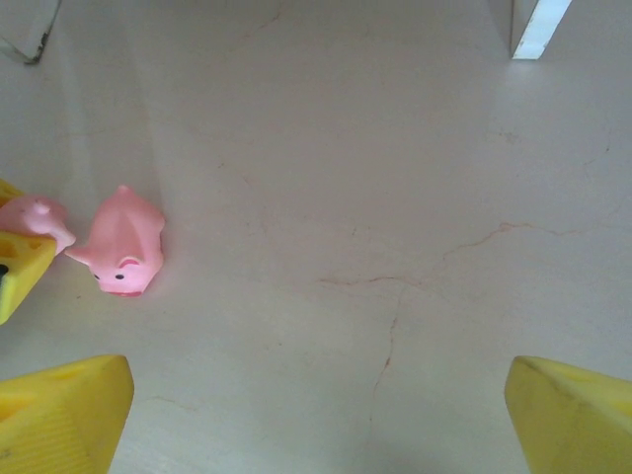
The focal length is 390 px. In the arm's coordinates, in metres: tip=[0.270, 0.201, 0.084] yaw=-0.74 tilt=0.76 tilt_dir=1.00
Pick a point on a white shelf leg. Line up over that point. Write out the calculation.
White shelf leg: pixel (539, 28)
Going straight down, the gripper lands at: (345, 363)
Offset right in the image ≈ 0.086 m
Offset up in the image ≈ 0.136 m
Image right, in the arm's axes = (cos(yaw), sin(yaw)) = (cos(-0.74), sin(-0.74)) = (0.738, -0.674)
Image up, in the arm's axes = (-sin(yaw), cos(yaw)) = (0.674, 0.738)
Move = offset right × image right + offset up × image up = 0.086 × (0.738, -0.674) + 0.136 × (0.674, 0.738) = (0.155, 0.042) m
Goal = tip + move = (0.270, 0.201) + (0.155, 0.042) = (0.425, 0.243) m
Distance to move = √(0.155² + 0.042²) = 0.161 m
Lined up already (within 0.02 m)? 0.161 ≥ 0.02, so no
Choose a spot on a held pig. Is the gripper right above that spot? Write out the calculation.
Held pig: pixel (39, 217)
Going straight down, the gripper lands at: (345, 363)
Offset right in the image ≈ -0.135 m
Offset up in the image ≈ 0.061 m
Image right, in the arm's axes = (cos(yaw), sin(yaw)) = (cos(-0.74), sin(-0.74)) = (0.738, -0.674)
Image up, in the arm's axes = (-sin(yaw), cos(yaw)) = (0.674, 0.738)
Move = offset right × image right + offset up × image up = -0.135 × (0.738, -0.674) + 0.061 × (0.674, 0.738) = (-0.059, 0.136) m
Goal = tip + move = (0.270, 0.201) + (-0.059, 0.136) = (0.211, 0.337) m
Distance to move = √((-0.059)² + 0.136²) = 0.148 m
Lined up (within 0.02 m)? 0.148 ≥ 0.02, so no
